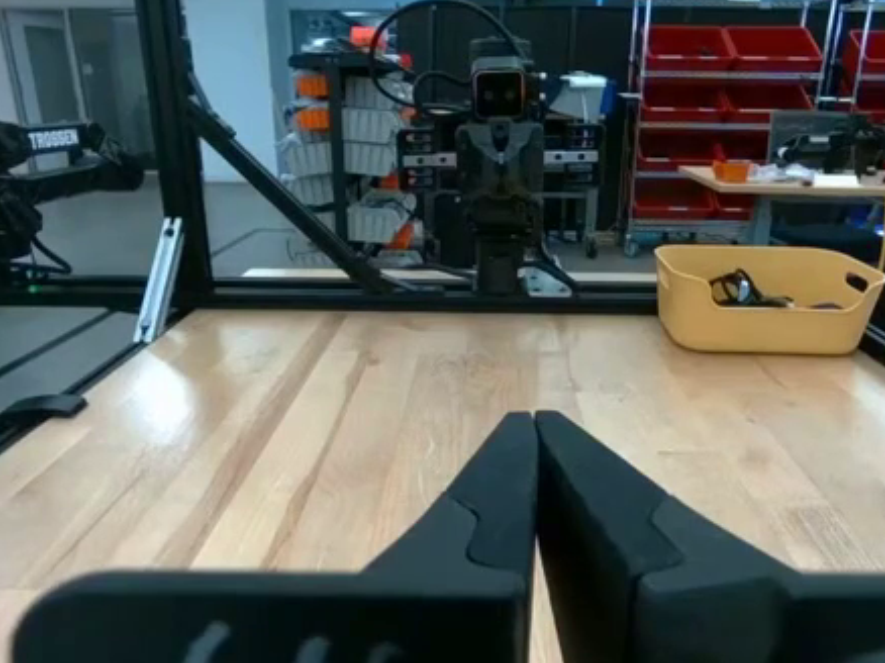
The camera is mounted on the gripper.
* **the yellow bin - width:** 19.5 centimeters
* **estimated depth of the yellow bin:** 69.8 centimeters
